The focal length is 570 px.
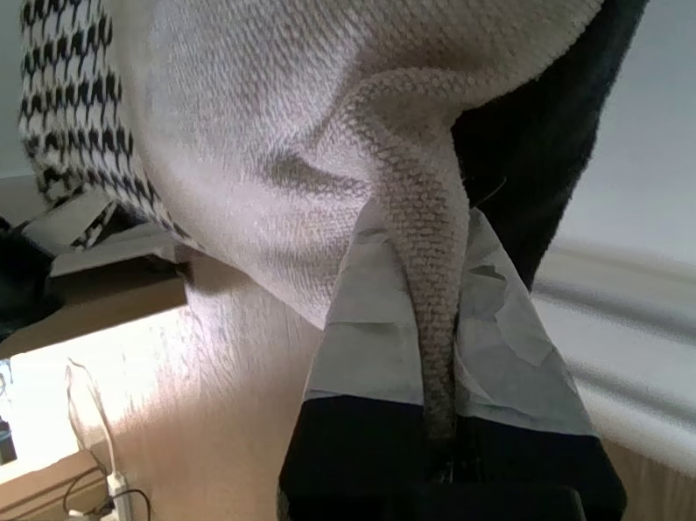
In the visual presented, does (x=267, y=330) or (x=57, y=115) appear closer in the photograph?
(x=57, y=115)

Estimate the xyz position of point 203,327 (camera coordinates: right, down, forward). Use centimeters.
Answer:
(-20.7, 9.5, 82.1)

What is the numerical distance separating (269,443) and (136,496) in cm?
90.5

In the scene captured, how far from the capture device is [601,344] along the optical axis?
0.901ft

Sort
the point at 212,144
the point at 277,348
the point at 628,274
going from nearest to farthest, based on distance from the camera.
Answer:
the point at 212,144
the point at 628,274
the point at 277,348

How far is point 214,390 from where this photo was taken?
2.774 feet

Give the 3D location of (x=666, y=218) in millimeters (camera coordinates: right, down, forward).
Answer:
(136, -18, 233)

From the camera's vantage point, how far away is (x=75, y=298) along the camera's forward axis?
2.383 feet

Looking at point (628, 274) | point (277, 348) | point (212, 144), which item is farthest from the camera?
point (277, 348)

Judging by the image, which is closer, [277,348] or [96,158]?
[96,158]

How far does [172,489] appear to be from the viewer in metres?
1.197

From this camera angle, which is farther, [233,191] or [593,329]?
[593,329]

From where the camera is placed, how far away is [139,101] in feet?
0.701

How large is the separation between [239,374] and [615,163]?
62.5 centimetres

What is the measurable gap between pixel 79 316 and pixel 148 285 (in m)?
0.101

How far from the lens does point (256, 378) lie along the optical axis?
735mm

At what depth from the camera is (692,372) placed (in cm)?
24.5

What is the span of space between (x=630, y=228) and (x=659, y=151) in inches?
1.50

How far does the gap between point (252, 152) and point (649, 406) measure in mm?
225

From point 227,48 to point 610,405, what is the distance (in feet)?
0.810

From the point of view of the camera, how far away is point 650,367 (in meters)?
0.259

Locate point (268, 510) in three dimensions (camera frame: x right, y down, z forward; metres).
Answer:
(-0.114, 0.361, 0.829)

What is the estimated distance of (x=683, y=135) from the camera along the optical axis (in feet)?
0.700
